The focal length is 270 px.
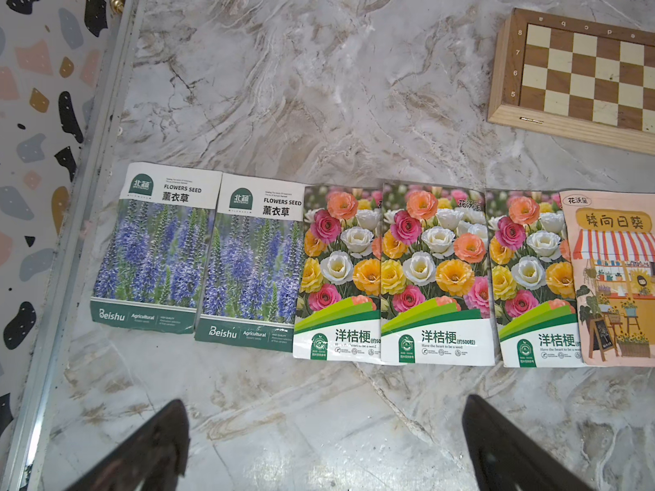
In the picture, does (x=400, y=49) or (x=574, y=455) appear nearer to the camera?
(x=574, y=455)

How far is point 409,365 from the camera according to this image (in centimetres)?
27.2

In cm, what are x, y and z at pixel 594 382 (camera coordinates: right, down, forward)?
(26.3, 12.6, 26.6)

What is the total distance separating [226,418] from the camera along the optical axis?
26.2 cm

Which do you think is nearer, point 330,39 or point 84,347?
point 84,347

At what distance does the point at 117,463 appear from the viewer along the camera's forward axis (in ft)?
0.21

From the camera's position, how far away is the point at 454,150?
32.4 centimetres

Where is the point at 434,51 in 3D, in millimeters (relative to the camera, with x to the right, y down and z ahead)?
(135, -227, 354)

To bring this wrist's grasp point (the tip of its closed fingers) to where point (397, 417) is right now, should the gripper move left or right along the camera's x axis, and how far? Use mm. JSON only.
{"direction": "right", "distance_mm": 68}

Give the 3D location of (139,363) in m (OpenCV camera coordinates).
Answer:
(-0.189, 0.111, 0.274)

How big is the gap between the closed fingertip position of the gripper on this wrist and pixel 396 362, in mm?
194

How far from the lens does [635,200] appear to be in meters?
0.30

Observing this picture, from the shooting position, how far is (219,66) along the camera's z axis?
13.84 inches

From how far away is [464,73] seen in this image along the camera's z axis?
13.64 inches

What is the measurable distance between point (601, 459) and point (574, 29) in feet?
1.39

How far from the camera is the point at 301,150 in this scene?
12.82 inches

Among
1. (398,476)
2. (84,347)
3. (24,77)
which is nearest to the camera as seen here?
(398,476)

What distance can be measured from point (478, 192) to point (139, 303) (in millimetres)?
381

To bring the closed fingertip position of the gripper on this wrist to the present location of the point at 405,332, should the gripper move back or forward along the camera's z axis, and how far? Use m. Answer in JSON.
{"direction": "forward", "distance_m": 0.180}

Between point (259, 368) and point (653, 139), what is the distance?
1.543ft

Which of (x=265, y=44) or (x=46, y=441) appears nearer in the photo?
(x=46, y=441)

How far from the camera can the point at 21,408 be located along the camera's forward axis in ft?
0.98

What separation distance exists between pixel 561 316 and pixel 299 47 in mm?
415

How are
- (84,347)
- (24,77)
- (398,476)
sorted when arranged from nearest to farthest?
(398,476) < (84,347) < (24,77)

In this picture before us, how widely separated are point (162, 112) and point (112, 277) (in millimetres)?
190

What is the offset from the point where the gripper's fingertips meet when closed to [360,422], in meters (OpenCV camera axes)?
(0.032, 0.107, 0.167)

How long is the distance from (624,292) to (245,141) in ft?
1.43
